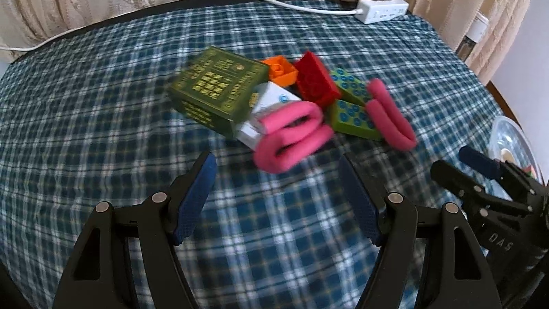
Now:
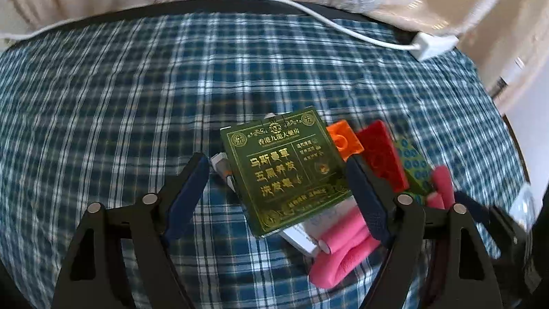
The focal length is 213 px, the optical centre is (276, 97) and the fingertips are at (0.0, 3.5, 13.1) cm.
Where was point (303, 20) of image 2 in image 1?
[258, 5]
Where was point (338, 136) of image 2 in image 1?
[275, 65]
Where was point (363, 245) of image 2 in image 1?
[305, 141]
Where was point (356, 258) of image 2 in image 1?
[298, 149]
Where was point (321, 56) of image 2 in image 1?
[271, 25]
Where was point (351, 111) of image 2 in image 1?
[293, 56]
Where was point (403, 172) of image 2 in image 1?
[335, 86]
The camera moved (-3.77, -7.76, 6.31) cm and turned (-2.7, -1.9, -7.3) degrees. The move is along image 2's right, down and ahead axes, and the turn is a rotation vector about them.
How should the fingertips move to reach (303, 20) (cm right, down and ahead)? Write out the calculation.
Match in image 1: (258, 5)
Lens distortion: too large to triangulate
Depth by eye ≈ 30.4 cm
Right of the camera ≈ 4.1 cm
Down from the camera ≈ -11.6 cm
Offset = (right, down, depth) - fingertips = (4.1, -11.6, 30.4) - (0.0, 3.5, 13.1) = (4.1, -15.1, 17.3) cm
Between the fingers? no
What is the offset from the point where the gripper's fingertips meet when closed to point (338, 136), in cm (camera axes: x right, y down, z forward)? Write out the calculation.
Match in image 1: (275, 65)
Lens distortion: small
With the camera's turn undone = (275, 65) rotated by (2.7, 1.9, 7.3) degrees = (287, 55)
Parallax in y = 55 - 136 = -81 px
Pixels from centre = 55 - 97 = -42 px
Depth = (focal length * move down - pixels from centre * move ahead) / parallax = (213 * (-7.76) - (-42) * 6.31) / (-81) = (-1652.88 - (-265.02)) / (-81) = -1387.86 / (-81) = 17.1 cm
Right of the camera ≈ 5.2 cm
Down from the camera ≈ 3.2 cm
Offset = (right, down, depth) - fingertips = (5.2, 3.2, 17.1) - (0.0, 3.5, 13.1) = (5.2, -0.3, 4.0) cm
Between the fingers? no
